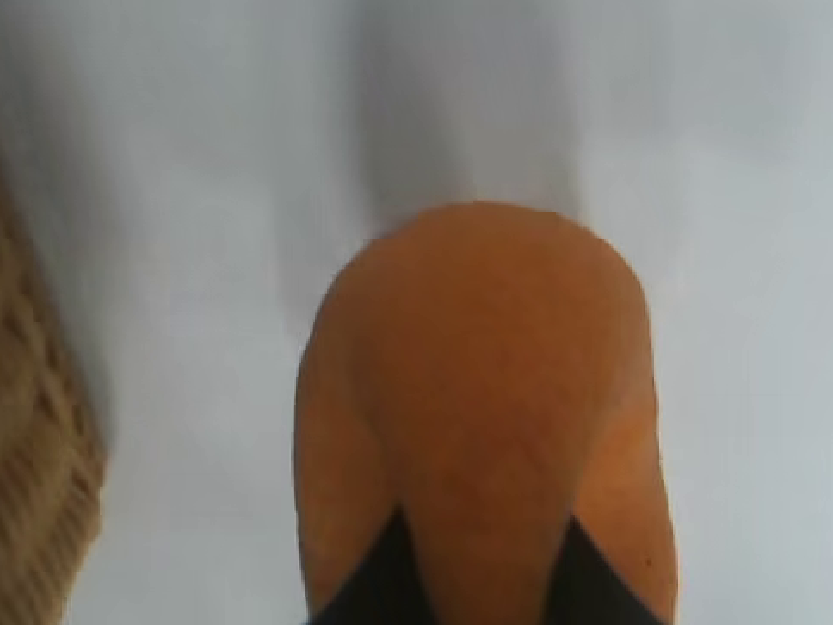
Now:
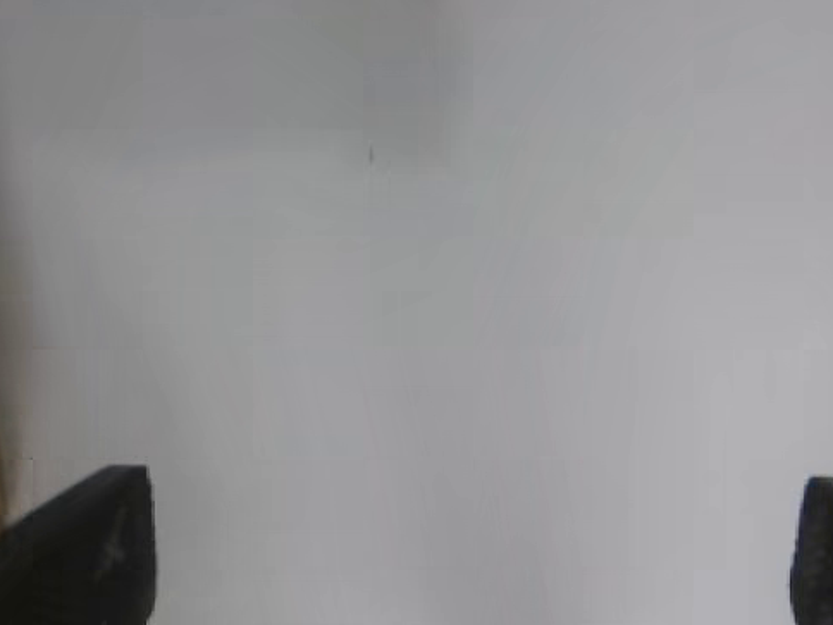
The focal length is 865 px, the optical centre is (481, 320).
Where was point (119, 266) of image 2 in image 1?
[276, 273]
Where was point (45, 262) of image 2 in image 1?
[179, 259]
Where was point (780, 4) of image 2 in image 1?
out of view
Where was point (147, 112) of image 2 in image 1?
[323, 59]
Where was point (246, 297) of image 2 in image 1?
hidden
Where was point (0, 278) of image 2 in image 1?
[122, 273]
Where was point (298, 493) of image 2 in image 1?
hidden
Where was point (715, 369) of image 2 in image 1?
out of view
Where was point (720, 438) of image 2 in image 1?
out of view
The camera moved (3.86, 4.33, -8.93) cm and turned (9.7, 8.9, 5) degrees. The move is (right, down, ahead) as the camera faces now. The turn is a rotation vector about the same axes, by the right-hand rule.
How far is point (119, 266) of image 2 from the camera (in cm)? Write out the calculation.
Match in image 1: (276, 273)
Lens distortion: small
Without the rotation = (276, 273) rotated by (-9.7, -8.9, -5) degrees = (128, 447)
Shift in y = 447 - 266 = 181 px
Pixels from centre = 447 - 320 = 127 px
Depth = (focal length * move down - pixels from centre * move ahead) / shift = (865 * 4.33 - 127 * (-8.93)) / 181 = (3745.45 - (-1134.11)) / 181 = 4879.56 / 181 = 27.0 cm
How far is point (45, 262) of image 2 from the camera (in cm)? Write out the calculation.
Match in image 1: (179, 259)
Lens distortion: small
Without the rotation = (179, 259) rotated by (-9.7, -8.9, -5) degrees = (18, 442)
Shift in y = 442 - 262 = 180 px
Pixels from centre = 442 - 320 = 122 px
Depth = (focal length * move down - pixels from centre * move ahead) / shift = (865 * 4.33 - 122 * (-8.93)) / 180 = (3745.45 - (-1089.46)) / 180 = 4834.91 / 180 = 26.9 cm
